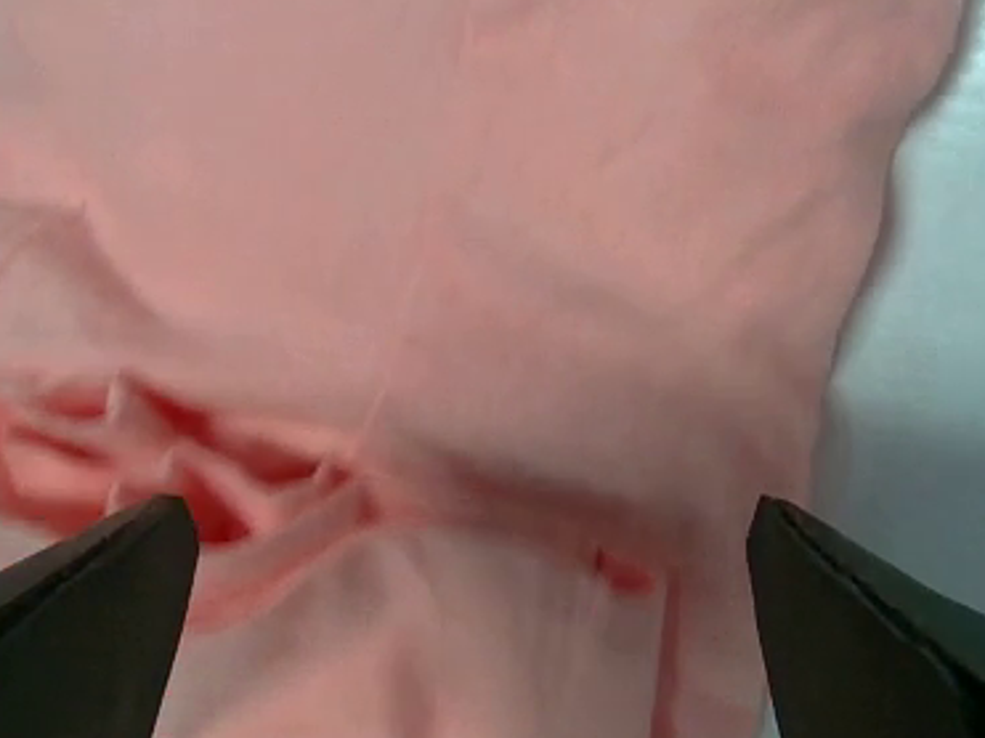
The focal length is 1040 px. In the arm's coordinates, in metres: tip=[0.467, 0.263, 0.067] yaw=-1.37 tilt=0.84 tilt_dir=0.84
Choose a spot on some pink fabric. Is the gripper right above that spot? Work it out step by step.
Pink fabric: at (444, 112)
Going straight down, the gripper lands at: (604, 457)
Gap right in the image ~ -0.030 m
Gap up in the image ~ 0.058 m
Image right, in the arm's axes = (cos(yaw), sin(yaw)) = (cos(-1.37), sin(-1.37)) = (0.199, -0.980)
Image up, in the arm's axes = (-sin(yaw), cos(yaw)) = (0.980, 0.199)
Move = gap right * image right + gap up * image up = -0.030 * (0.199, -0.980) + 0.058 * (0.980, 0.199) = (0.051, 0.041) m
Goal = tip + move = (0.467, 0.263) + (0.051, 0.041) = (0.518, 0.304) m
Length of the move = sqrt(0.051**2 + 0.041**2) = 0.065 m
Lined up (within 0.02 m)? 0.065 >= 0.02, so no
